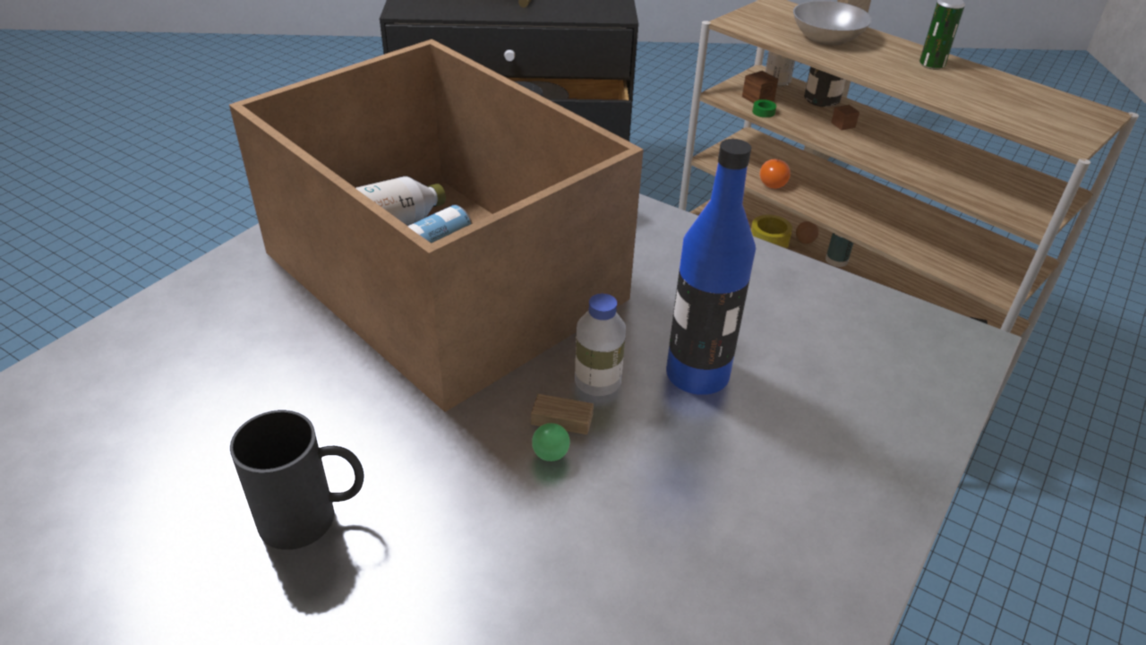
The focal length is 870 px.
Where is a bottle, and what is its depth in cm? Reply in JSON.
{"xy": [600, 348], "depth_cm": 94.9}
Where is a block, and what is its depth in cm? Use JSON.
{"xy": [562, 413], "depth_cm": 94.8}
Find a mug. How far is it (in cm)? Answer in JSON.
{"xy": [293, 488], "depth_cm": 78.1}
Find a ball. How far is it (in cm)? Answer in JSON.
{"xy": [551, 442], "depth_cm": 89.7}
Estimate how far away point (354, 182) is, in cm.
121.8
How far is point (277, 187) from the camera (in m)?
1.047
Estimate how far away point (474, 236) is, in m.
0.862
